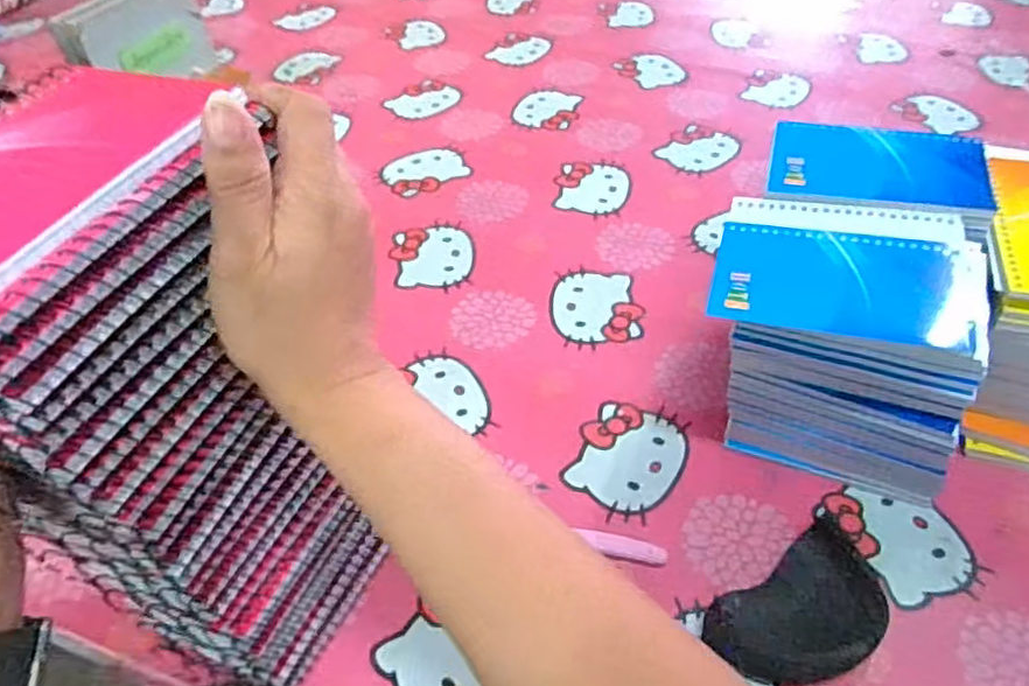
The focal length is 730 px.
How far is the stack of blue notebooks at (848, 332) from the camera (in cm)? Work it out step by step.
Edges: (850, 204), (850, 485)
Actual size ~ 17.6 cm
Size in the image = 485 - 204 = 281 px
Depth = focal length * actual size / size in the image = 730 * 17.6 / 281 = 45.7 cm
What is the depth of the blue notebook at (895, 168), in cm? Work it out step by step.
Edges: (769, 157), (989, 177)
Actual size ~ 14.0 cm
Size in the image = sqrt((989 - 769)**2 + (177 - 157)**2) = 221 px
Depth = focal length * actual size / size in the image = 730 * 14.0 / 221 = 46.2 cm
